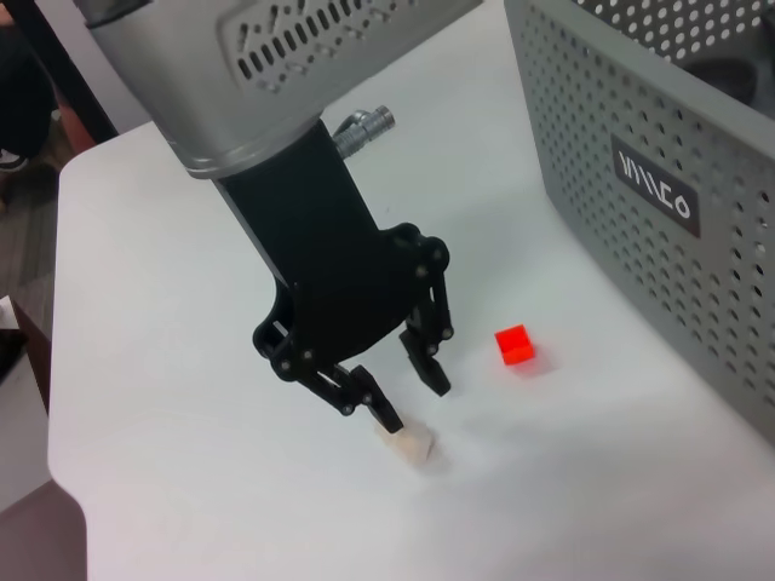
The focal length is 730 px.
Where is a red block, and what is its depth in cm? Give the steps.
Location: (516, 346)
Edges: (509, 328), (522, 363)
Span in pixels = √((522 - 509)² + (363 - 328)²) = 37 px
True span ≈ 1.9 cm
Depth = focal length · true span / span in pixels = 730 · 1.9 / 37 = 37.5 cm
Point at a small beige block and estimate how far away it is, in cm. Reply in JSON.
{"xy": [412, 446], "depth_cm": 34.6}
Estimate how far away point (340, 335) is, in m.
0.267
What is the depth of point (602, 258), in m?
0.385
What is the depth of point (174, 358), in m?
0.466
